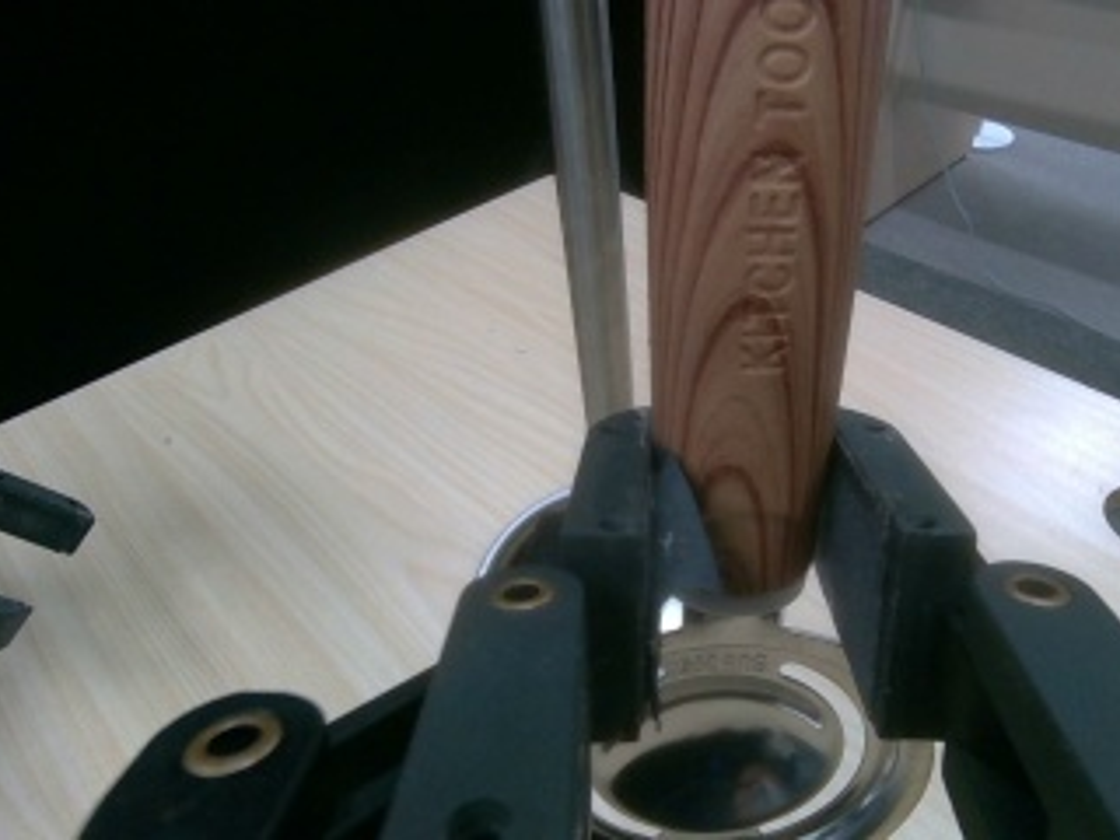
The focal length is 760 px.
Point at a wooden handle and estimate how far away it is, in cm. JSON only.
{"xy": [764, 64], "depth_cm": 7.4}
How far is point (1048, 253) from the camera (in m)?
1.771
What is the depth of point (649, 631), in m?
0.079
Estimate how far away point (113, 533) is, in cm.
39.5
